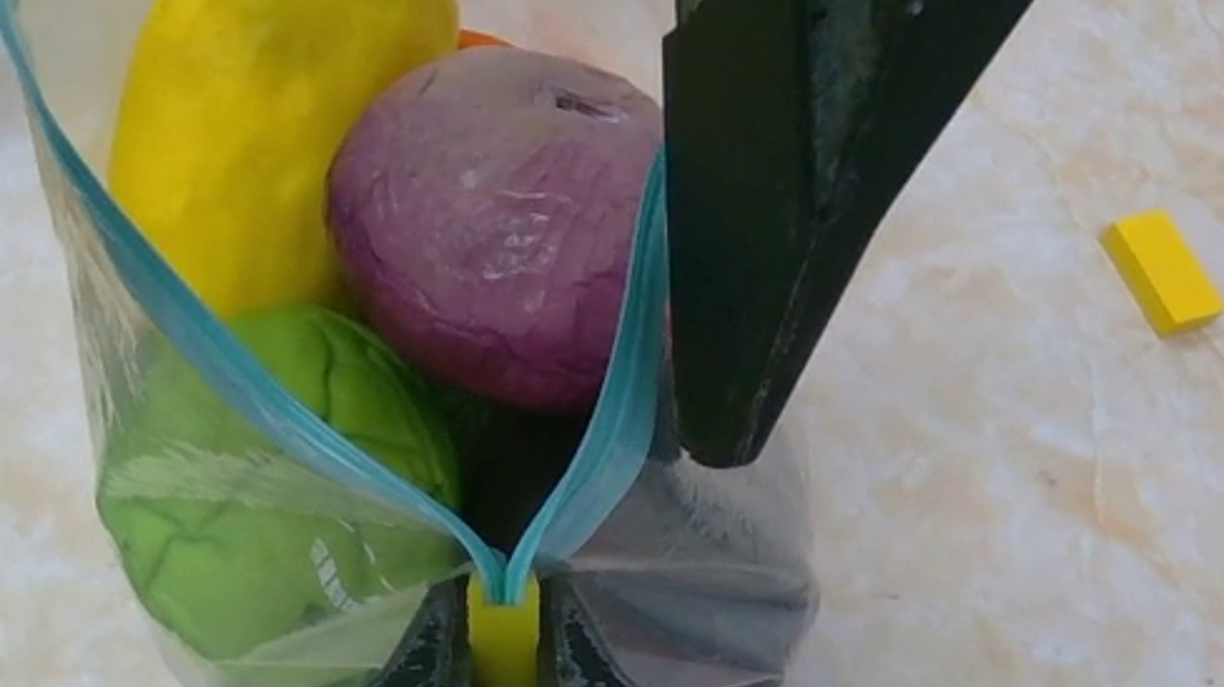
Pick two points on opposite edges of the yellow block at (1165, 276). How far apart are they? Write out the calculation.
True size ≈ 5.2 cm
Edges: (1129, 218), (1196, 327)
Size in the image = √((1196 - 1129)² + (327 - 218)²) = 128 px
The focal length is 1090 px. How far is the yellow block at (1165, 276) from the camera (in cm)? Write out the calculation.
Depth = focal length × true size / size in the image = 1090 × 5.2 / 128 = 44.3 cm
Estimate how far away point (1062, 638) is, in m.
0.378
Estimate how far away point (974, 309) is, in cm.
42.8
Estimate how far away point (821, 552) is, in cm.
38.2
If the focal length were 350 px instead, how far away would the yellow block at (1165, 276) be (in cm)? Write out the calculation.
Depth = focal length × true size / size in the image = 350 × 5.2 / 128 = 14.2 cm
